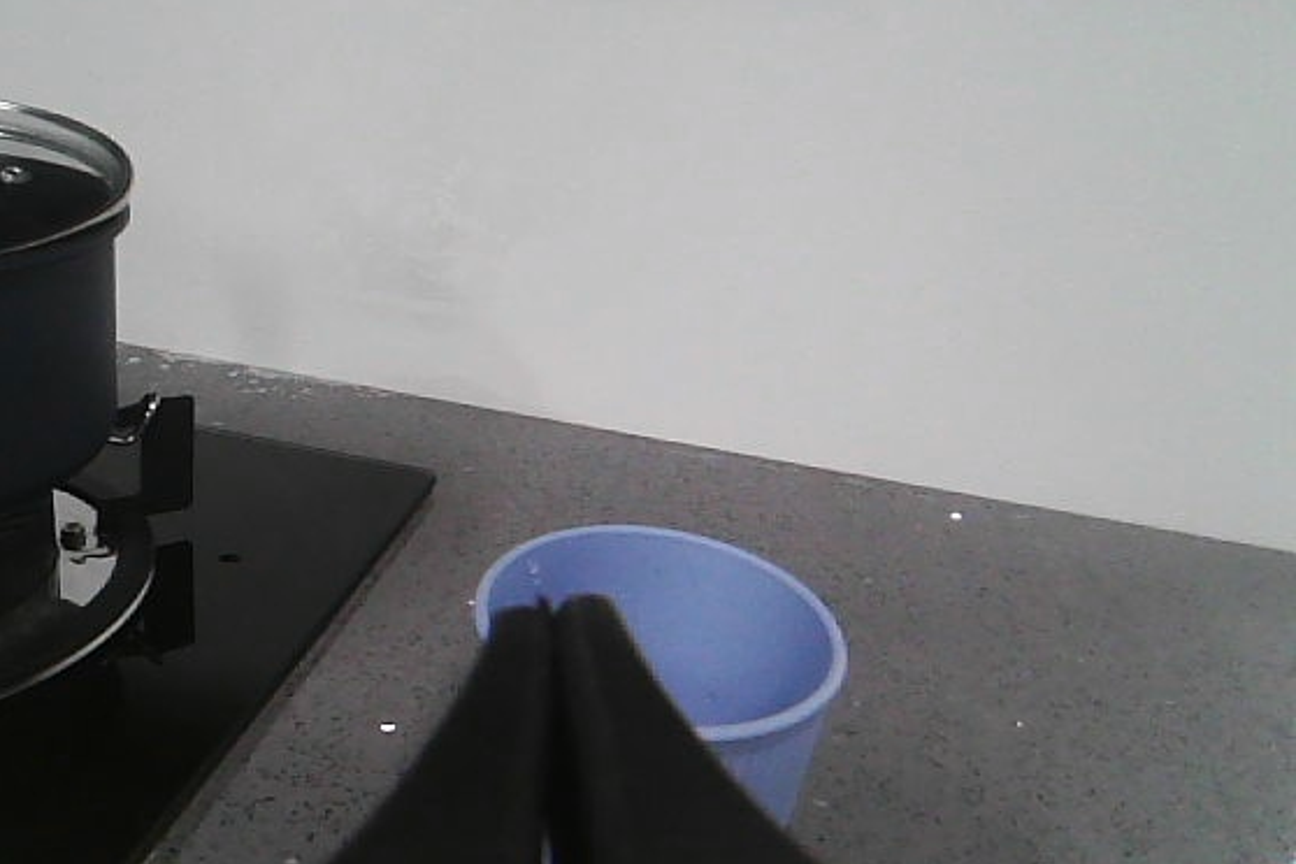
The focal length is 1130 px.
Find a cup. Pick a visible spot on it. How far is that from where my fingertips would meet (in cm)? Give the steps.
Where the fingertips would meet: at (568, 686), depth ≈ 11.7 cm
Cup: at (718, 658), depth ≈ 28.5 cm
Forward = object depth − fingertip depth = 28.5 − 11.7 = 16.8 cm
Right of the fingertips ≈ 3.9 cm
Down from the fingertips ≈ 3.8 cm
Distance = √(forward² + right² + down²) = √(16.8² + 3.9² + 3.8²) = 17.7 cm
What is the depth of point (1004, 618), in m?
0.47
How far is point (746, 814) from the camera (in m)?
0.07
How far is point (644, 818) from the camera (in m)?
0.07
